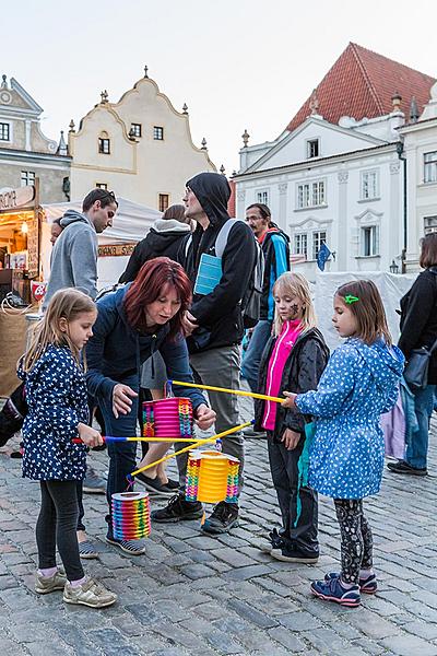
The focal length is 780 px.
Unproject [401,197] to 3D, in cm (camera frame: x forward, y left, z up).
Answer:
(3691, -861, 614)

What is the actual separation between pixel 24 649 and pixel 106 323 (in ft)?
5.09

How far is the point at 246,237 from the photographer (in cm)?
446

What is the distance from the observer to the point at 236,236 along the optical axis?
4453mm

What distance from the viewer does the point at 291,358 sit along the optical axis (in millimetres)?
3924

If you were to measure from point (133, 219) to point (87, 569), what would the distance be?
843 centimetres

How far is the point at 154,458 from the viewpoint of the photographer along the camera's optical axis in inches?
190

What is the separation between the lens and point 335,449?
11.2 feet

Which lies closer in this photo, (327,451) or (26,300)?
(327,451)

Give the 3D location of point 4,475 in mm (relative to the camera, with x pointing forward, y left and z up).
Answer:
(5941, 1617, -1112)

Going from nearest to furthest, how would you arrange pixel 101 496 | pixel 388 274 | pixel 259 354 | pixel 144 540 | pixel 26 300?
1. pixel 144 540
2. pixel 101 496
3. pixel 259 354
4. pixel 26 300
5. pixel 388 274

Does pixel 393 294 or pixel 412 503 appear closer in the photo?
pixel 412 503

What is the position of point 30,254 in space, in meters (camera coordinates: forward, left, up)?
(10.57, 2.54, 0.99)

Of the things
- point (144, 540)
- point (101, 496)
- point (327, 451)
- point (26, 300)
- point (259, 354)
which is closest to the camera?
point (327, 451)

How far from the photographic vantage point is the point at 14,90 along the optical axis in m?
34.8

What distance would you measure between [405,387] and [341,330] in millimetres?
3010

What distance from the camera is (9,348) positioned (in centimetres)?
910

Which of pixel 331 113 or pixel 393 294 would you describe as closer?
pixel 393 294

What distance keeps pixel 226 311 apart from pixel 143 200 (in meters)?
34.2

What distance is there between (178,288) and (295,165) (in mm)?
38319

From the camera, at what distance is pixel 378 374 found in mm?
3398

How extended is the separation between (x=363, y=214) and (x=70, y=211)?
3396 cm

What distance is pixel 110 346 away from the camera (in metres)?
3.96
